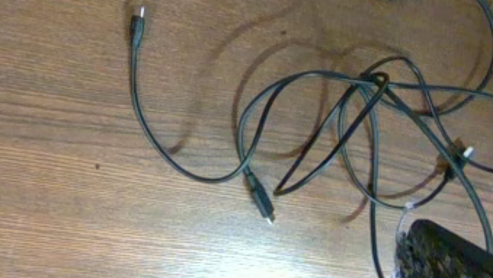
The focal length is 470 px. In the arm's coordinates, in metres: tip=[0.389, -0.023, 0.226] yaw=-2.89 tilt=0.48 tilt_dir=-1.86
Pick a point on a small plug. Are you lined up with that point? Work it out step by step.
Small plug: pixel (261, 195)
Going straight down, the gripper lands at: (94, 104)
Offset right in the image: about 0.125 m
Offset up in the image: about -0.072 m
Image right, in the arm's axes = (cos(yaw), sin(yaw)) = (cos(-2.89), sin(-2.89)) = (-0.969, -0.249)
Image up, in the arm's axes = (-sin(yaw), cos(yaw)) = (0.249, -0.969)
Move = offset right * image right + offset up * image up = 0.125 * (-0.969, -0.249) + (-0.072) * (0.249, -0.969) = (-0.139, 0.039) m
Goal = tip + move = (0.389, -0.023) + (-0.139, 0.039) = (0.250, 0.016) m
Length of the move = sqrt((-0.139)^2 + 0.039^2) = 0.144 m
Lined up (within 0.02 m)? 0.144 >= 0.02, so no
